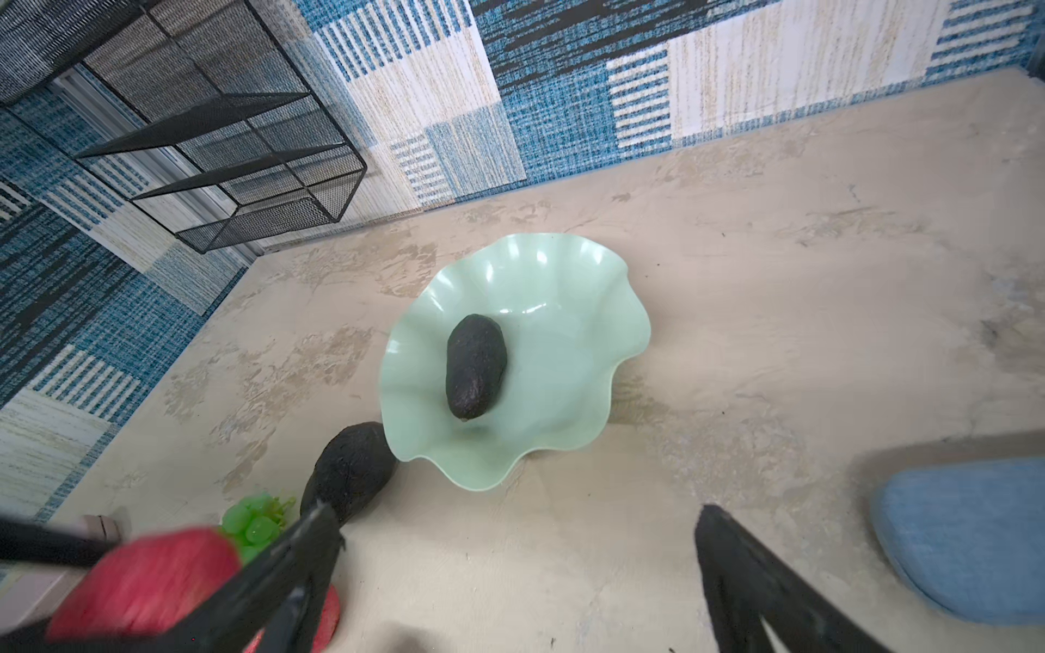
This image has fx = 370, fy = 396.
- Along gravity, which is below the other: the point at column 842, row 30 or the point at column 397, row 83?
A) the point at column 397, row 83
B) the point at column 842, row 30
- B)
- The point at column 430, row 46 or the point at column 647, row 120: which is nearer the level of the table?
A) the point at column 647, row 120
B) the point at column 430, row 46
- A)
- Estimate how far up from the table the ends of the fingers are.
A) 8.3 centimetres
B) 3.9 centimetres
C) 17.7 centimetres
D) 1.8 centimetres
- C)
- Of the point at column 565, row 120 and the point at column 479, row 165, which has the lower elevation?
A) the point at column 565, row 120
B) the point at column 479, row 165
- B)
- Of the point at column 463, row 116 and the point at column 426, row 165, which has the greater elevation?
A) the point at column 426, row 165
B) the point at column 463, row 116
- B)
